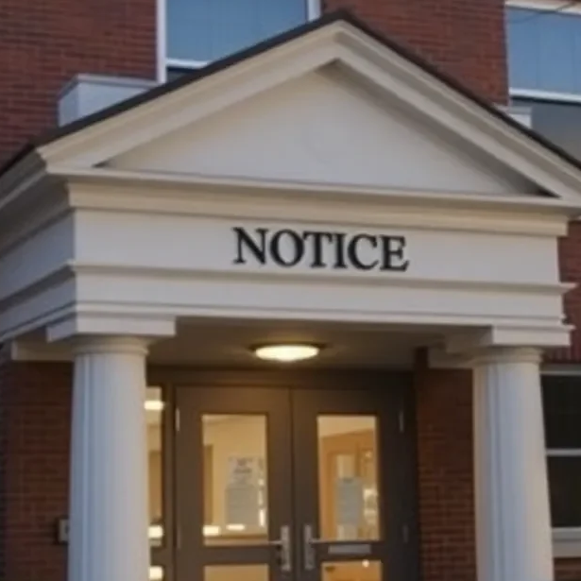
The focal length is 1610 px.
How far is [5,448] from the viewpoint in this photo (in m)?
12.3

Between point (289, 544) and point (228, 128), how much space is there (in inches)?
148

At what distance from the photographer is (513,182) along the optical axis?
1225cm

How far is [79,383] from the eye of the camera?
436 inches

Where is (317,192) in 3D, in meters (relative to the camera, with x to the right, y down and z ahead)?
(0.19, -0.69, 11.37)

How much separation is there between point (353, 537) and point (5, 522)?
307 cm

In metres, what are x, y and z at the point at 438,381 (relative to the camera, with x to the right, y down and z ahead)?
(1.27, 0.78, 13.89)

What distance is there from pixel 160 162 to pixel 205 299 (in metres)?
1.02

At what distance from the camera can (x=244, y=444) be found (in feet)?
44.1

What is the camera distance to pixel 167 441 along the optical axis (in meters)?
13.2

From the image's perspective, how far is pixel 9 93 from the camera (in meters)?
12.9

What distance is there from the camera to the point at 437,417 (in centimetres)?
1387

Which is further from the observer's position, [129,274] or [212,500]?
[212,500]

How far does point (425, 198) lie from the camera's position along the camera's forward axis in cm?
1170

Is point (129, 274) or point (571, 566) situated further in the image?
point (571, 566)

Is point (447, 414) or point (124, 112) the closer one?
point (124, 112)

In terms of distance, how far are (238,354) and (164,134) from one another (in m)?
2.46

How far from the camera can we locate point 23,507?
483 inches

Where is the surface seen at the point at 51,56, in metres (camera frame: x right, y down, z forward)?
(-1.95, -1.91, 13.04)

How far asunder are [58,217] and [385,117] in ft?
8.67

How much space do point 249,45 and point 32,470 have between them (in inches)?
162
